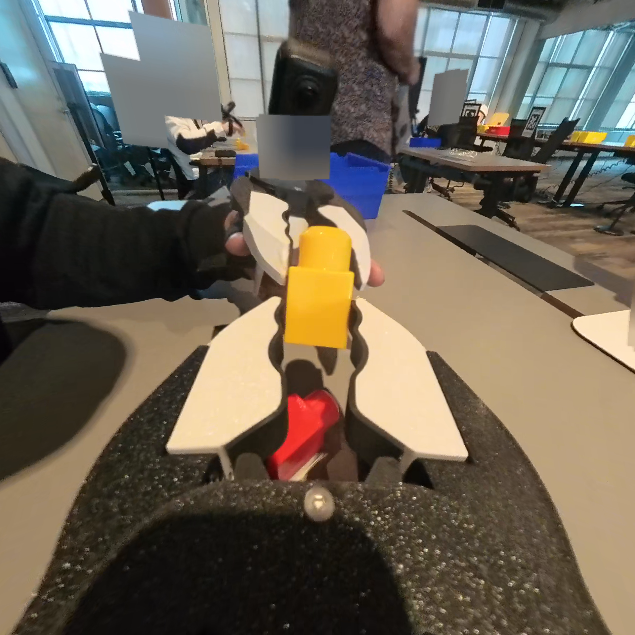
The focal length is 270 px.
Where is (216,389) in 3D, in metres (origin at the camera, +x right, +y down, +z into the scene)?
(-0.028, 0.020, 0.075)

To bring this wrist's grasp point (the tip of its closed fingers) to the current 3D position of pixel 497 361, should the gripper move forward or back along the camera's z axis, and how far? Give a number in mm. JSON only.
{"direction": "forward", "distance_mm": 111}

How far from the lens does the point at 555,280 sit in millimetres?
384

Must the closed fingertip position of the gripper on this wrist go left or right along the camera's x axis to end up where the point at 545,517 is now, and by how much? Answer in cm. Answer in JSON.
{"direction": "right", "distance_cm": 4.4}

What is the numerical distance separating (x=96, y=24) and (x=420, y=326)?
252.28 inches

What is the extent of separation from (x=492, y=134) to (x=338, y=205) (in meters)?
5.630

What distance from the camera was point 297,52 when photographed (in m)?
0.173

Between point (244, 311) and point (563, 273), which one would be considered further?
point (563, 273)

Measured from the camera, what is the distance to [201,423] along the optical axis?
0.217 ft

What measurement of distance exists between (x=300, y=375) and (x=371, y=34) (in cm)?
115.9

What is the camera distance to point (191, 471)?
57 millimetres

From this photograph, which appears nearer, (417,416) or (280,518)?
(280,518)

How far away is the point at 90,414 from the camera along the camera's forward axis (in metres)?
0.199

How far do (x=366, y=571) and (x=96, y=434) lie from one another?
0.222 meters

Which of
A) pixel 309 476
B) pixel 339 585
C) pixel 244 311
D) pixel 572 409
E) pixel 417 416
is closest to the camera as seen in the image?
pixel 339 585

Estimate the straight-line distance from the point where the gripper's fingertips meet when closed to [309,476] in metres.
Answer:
0.115

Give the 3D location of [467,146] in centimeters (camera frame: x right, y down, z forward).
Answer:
(213.3, -243.3, 378.0)

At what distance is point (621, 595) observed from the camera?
0.428 feet

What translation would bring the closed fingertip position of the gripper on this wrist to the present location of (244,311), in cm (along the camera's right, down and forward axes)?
(-8.3, 0.4, 16.4)

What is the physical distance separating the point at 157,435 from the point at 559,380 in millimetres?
310

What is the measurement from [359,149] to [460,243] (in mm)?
612

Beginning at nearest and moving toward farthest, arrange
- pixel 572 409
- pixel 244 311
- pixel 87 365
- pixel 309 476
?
pixel 309 476
pixel 572 409
pixel 87 365
pixel 244 311

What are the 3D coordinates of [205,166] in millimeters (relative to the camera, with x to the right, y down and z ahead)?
(-692, -938, 1652)

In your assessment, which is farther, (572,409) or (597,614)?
(572,409)

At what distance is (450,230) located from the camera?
0.544 metres

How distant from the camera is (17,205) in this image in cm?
24.2

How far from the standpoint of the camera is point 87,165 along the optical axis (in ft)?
9.864
